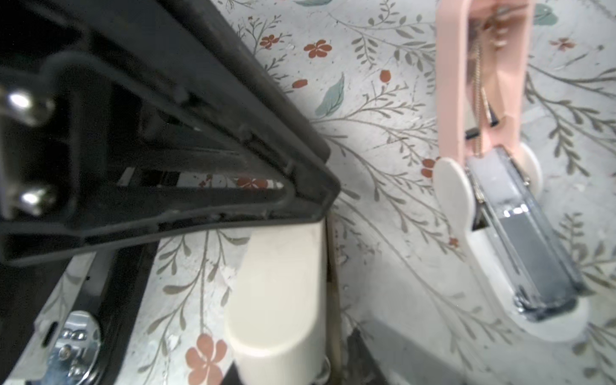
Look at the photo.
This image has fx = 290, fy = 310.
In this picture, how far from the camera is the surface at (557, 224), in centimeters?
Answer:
11.5 cm
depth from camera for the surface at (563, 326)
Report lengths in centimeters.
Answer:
9.3 cm
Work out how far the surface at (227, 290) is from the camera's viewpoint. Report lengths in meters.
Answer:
0.123 m
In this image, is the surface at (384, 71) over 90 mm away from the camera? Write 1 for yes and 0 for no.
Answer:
1
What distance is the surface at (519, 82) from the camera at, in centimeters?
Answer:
9.5 cm
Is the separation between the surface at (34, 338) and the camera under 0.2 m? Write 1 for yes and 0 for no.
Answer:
1
